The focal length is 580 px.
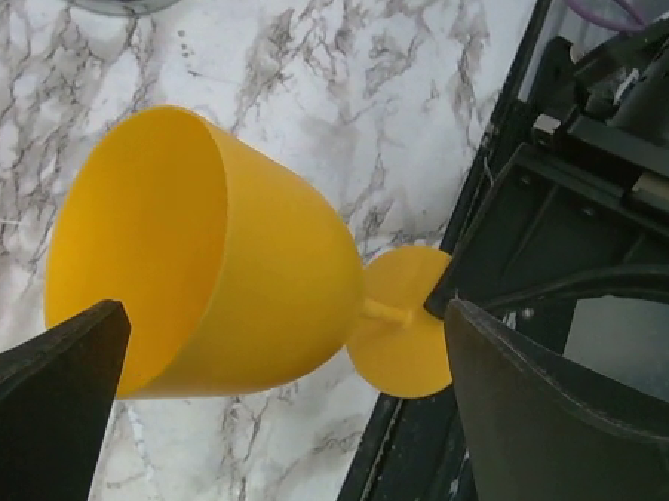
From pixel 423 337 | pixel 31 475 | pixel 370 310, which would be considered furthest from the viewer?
pixel 423 337

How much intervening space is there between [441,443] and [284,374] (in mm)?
328

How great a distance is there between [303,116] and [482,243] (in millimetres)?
263

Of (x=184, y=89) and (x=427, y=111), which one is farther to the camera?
(x=427, y=111)

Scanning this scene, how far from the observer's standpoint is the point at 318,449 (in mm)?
437

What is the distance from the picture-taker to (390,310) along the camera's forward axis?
275 millimetres

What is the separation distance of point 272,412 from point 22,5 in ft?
1.182

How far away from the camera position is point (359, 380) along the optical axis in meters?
0.458

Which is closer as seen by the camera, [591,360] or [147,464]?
[147,464]

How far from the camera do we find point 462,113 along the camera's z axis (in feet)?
1.776

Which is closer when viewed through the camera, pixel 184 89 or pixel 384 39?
pixel 184 89

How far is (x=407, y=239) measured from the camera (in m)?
0.496

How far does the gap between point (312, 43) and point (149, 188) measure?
0.360 meters

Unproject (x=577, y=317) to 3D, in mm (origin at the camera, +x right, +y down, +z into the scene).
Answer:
(222, 61, 538)

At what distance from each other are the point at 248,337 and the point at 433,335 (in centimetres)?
14.5

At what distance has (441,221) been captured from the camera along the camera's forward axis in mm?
511

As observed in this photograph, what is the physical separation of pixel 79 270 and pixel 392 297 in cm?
15.6

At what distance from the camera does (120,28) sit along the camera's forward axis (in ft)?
1.469

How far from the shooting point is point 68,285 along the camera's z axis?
178 millimetres

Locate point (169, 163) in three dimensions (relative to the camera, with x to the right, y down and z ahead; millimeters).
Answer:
(-51, -27, 178)

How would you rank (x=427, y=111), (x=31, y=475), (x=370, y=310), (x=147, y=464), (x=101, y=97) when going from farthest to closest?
(x=427, y=111)
(x=101, y=97)
(x=147, y=464)
(x=370, y=310)
(x=31, y=475)

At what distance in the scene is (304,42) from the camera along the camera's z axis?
0.500 meters

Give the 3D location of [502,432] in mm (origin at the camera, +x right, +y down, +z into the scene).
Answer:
(31, 34, 109)
